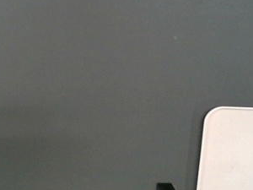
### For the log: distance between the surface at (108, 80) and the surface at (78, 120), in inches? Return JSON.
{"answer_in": 3.8}

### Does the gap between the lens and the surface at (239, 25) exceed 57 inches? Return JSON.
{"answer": false}

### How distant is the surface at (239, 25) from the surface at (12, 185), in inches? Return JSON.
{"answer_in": 21.3}

